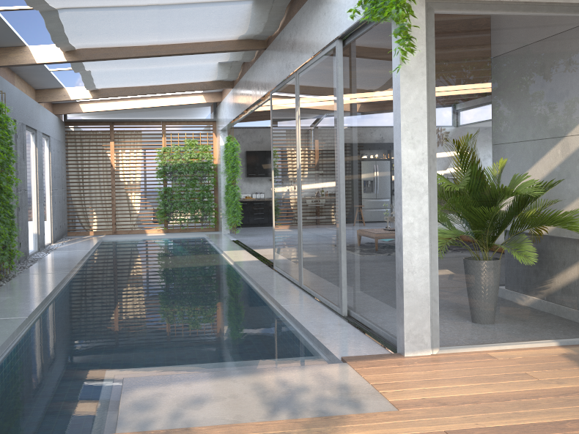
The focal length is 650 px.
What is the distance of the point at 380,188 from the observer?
5.55 m

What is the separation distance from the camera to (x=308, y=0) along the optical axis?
289 inches

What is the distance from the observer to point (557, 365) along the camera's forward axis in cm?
464

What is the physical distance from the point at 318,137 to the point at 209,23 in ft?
8.78

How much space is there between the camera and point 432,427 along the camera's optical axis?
139 inches

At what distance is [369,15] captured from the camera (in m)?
4.81

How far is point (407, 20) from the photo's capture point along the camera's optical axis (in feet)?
14.7

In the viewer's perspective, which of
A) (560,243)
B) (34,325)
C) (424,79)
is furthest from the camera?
(34,325)

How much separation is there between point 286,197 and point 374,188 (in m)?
3.32

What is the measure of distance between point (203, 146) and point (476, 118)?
13439 mm

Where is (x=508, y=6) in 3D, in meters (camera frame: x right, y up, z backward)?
(1.66, 1.60, -4.96)

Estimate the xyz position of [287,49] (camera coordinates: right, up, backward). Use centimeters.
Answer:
(-2, 222, -853)

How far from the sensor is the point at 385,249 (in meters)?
5.50

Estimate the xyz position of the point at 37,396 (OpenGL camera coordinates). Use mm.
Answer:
(-1686, -1203, -4327)

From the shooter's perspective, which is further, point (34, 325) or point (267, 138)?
point (267, 138)

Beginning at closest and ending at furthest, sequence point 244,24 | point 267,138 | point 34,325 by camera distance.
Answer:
point 34,325 → point 244,24 → point 267,138

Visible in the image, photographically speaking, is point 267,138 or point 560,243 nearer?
point 560,243

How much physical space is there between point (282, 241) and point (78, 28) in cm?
400

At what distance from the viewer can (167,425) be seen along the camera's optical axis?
11.7 feet

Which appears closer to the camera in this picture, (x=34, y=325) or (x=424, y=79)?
(x=424, y=79)

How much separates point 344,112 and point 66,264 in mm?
6439

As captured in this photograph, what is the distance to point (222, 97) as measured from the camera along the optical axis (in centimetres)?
1644

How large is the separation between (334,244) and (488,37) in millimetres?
2595
